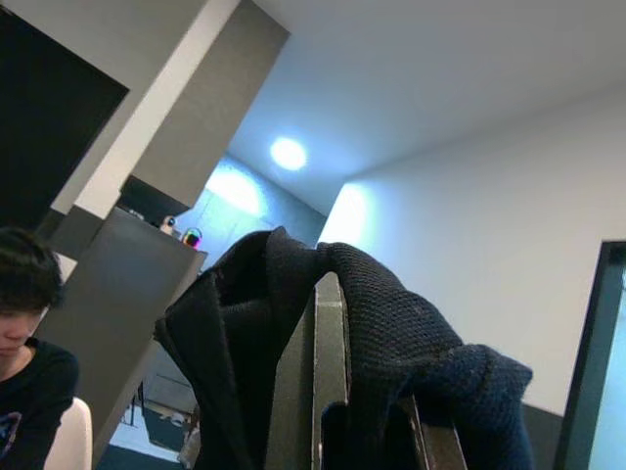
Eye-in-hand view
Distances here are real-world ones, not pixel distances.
How far would I have to move to get from point [316, 397] to point [513, 433] in a straight line? A rough figure will do. It comes to 3 centimeters.
Which is farther away in this picture, point [316, 397] or point [43, 400]? point [43, 400]
Check: point [513, 433] nearer than 16 centimeters to camera? True or false? true
What's the distance from my viewpoint to point [435, 400]? A rough figure will do. Roughly 7 centimeters.
Is the distance from the camera to point [459, 429] greater than the distance to point [25, 258]? True or false? false
